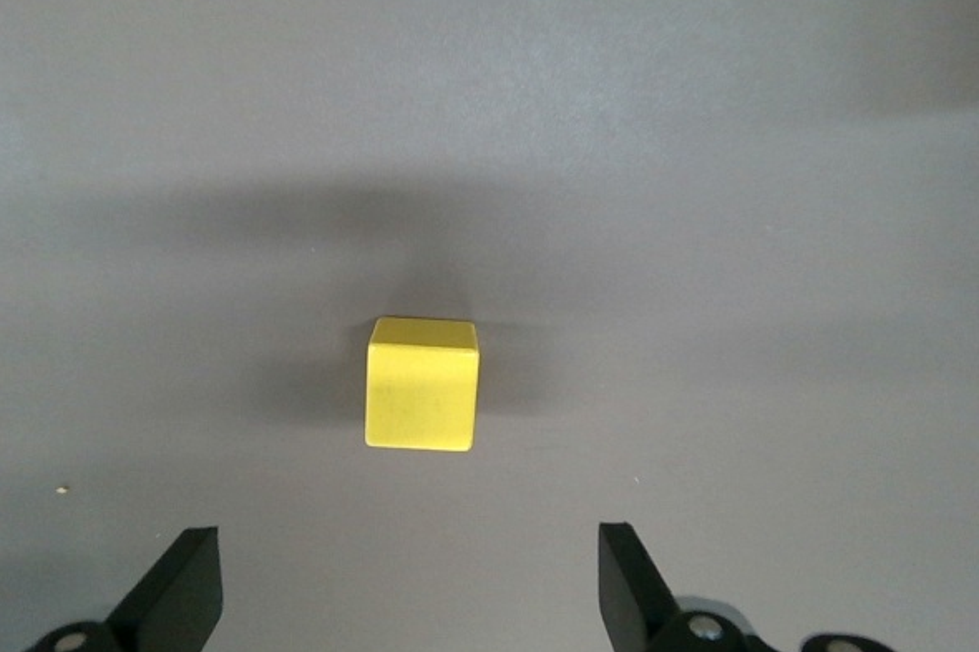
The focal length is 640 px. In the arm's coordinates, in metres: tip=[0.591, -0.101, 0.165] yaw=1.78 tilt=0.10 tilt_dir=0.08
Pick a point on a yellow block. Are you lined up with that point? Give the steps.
Yellow block: at (420, 359)
Spot straight below the gripper: (429, 370)
Gap right in the image ≈ -0.004 m
Gap up in the image ≈ 0.005 m
Image right, in the arm's axes = (cos(yaw), sin(yaw)) = (cos(1.78), sin(1.78)) = (-0.208, 0.978)
Image up, in the arm's axes = (-sin(yaw), cos(yaw)) = (-0.978, -0.208)
Move = gap right · image right + gap up · image up = -0.004 · (-0.208, 0.978) + 0.005 · (-0.978, -0.208) = (-0.004, -0.005) m
Goal = tip + move = (0.591, -0.101) + (-0.004, -0.005) = (0.587, -0.106) m
Distance to move = √((-0.004)² + (-0.005)²) = 0.006 m
Lined up (within 0.02 m)? 0.006 < 0.02, so yes
